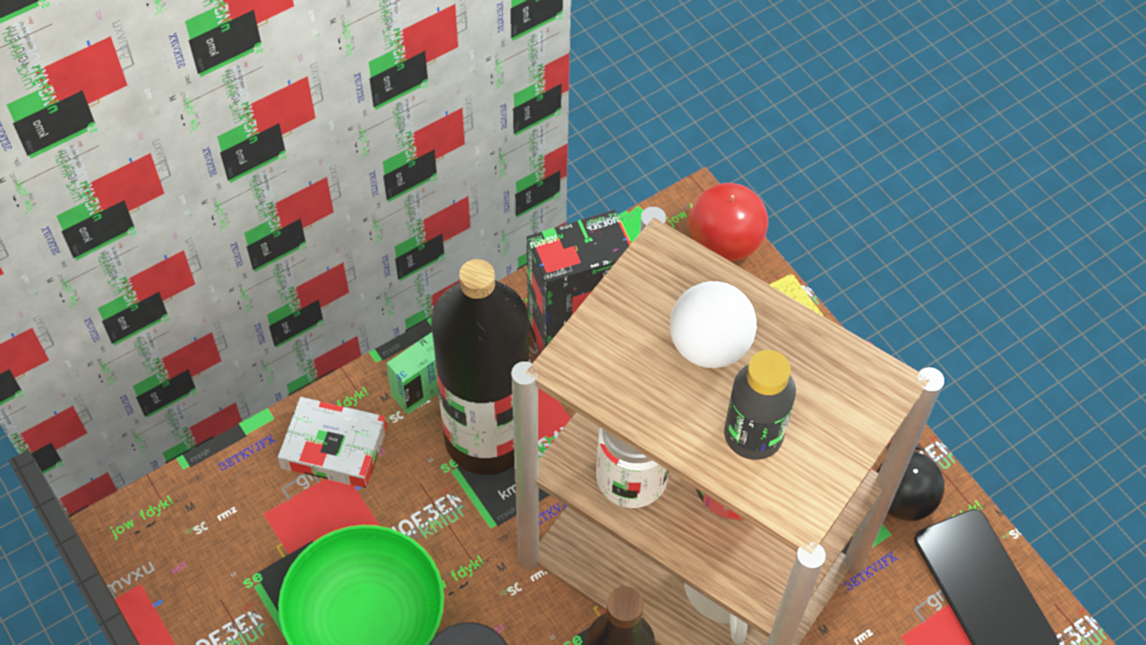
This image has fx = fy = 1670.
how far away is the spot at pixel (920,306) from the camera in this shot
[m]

About 2.58 m.

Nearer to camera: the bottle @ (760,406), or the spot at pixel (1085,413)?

The bottle @ (760,406).

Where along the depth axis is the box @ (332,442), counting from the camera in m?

About 1.67 m.

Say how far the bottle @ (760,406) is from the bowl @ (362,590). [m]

About 0.57 m.

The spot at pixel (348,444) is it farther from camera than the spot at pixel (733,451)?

Yes.

